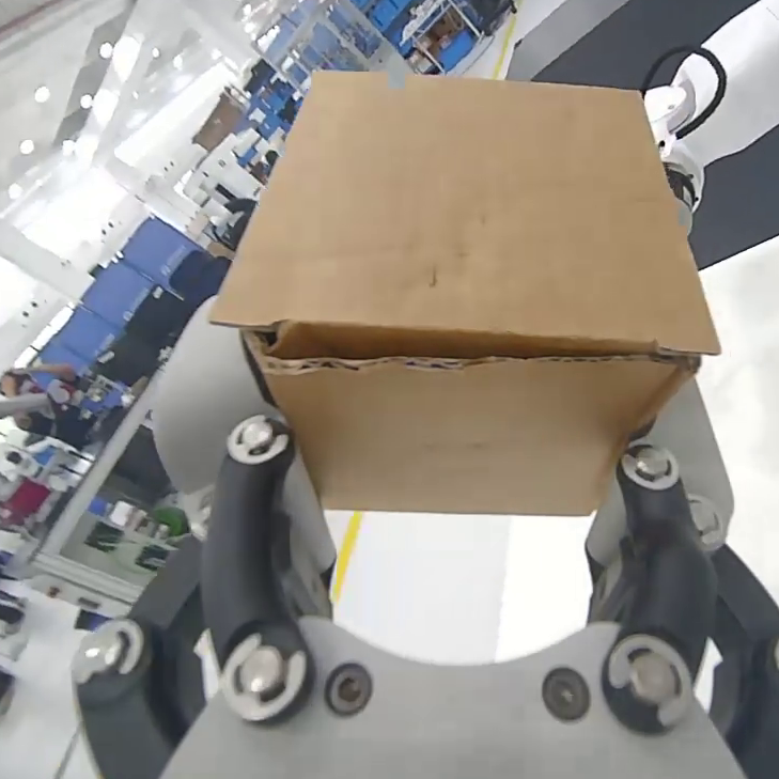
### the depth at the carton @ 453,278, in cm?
8.5 centimeters

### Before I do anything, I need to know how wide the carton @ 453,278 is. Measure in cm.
8.0 centimeters

